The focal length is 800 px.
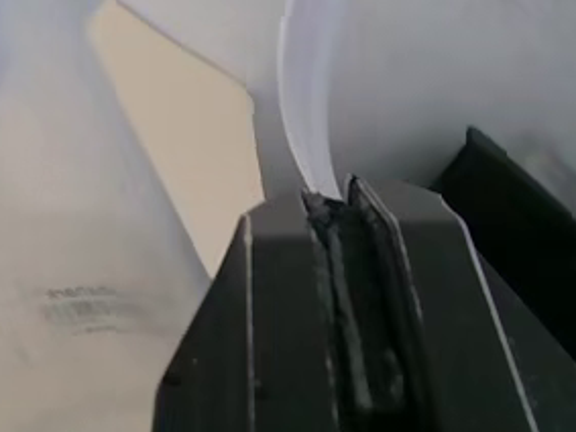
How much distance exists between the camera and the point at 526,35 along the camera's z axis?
2.693ft

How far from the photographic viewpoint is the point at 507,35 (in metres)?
0.817

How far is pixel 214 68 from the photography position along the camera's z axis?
2.543ft

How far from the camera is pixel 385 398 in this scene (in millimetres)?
62

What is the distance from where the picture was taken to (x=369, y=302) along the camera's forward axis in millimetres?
69

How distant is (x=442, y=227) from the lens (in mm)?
73

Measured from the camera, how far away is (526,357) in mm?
64

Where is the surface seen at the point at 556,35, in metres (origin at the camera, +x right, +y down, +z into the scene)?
(0.272, -0.183, 0.827)

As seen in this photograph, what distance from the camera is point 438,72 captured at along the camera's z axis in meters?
0.833

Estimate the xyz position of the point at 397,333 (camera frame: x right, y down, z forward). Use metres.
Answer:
(0.009, 0.010, 0.065)

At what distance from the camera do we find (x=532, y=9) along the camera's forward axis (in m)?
0.802
